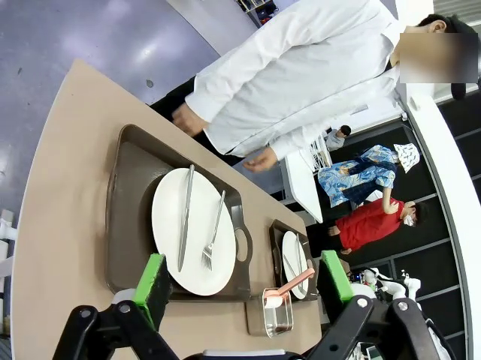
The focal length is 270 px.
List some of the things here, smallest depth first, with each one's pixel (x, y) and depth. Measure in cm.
1. brown plastic tray: [142, 160], 47.4 cm
2. white plate: [170, 196], 48.7 cm
3. silver table knife: [184, 228], 48.9 cm
4. silver fork: [207, 252], 54.3 cm
5. clear rectangular container: [262, 321], 57.4 cm
6. pink handled brush: [309, 272], 64.1 cm
7. brown plastic tray: [277, 229], 95.7 cm
8. white plate: [291, 247], 99.3 cm
9. white bucket hat: [409, 155], 182.1 cm

